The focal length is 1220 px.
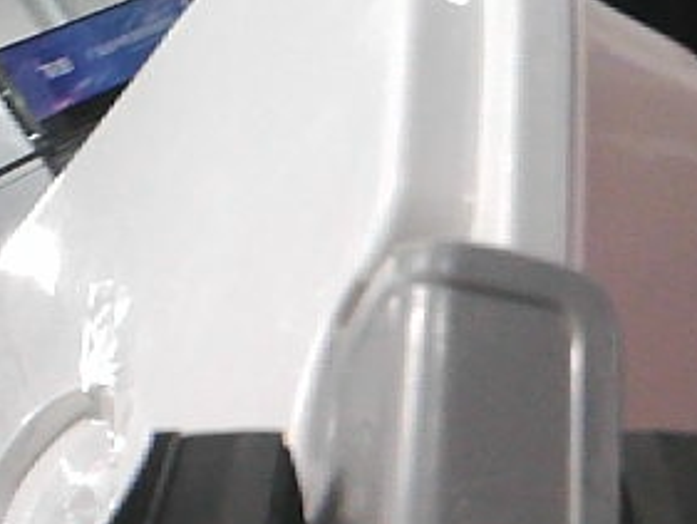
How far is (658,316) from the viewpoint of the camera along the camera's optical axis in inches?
6.43

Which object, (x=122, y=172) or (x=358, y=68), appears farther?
(x=122, y=172)

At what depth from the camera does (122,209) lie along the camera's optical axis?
23.5 cm

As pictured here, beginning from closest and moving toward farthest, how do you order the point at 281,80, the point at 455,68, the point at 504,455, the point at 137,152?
the point at 504,455 < the point at 455,68 < the point at 281,80 < the point at 137,152

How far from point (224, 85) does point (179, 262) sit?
0.102ft

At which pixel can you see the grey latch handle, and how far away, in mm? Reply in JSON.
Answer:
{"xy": [467, 458], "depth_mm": 95}

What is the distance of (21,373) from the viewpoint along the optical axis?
0.852ft

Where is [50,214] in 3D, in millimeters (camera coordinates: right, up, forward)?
(-68, 11, 283)

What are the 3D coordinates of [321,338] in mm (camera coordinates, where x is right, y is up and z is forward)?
(-3, -8, 131)

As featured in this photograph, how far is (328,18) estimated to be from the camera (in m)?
0.17

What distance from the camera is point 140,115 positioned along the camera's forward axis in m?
0.24

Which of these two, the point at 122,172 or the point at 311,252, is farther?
the point at 122,172

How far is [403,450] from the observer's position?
0.317 feet

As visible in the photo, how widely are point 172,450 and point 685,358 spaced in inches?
3.34

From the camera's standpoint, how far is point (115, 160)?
0.25 meters

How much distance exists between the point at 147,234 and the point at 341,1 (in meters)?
0.07

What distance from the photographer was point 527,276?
105 millimetres

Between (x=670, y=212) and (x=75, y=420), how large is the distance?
11.6 cm
